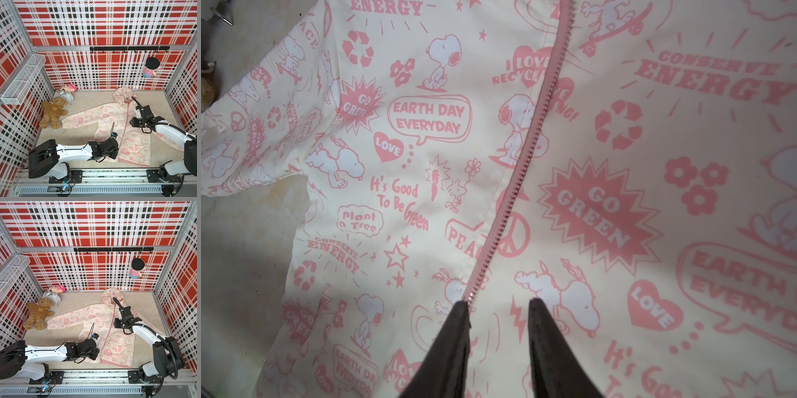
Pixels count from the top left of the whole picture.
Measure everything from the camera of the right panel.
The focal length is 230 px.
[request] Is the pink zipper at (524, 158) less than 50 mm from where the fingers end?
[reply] Nope
